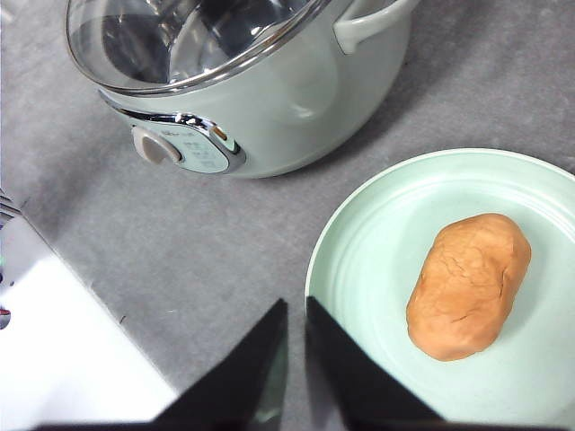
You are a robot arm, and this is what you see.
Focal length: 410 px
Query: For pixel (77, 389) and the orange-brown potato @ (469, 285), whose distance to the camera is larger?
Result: pixel (77, 389)
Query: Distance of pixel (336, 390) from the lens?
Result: ~7.6 cm
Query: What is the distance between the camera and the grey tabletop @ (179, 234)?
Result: ~37.4 cm
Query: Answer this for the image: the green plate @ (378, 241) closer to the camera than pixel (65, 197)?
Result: yes
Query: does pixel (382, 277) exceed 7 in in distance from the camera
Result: yes
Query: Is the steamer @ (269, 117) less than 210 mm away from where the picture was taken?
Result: no
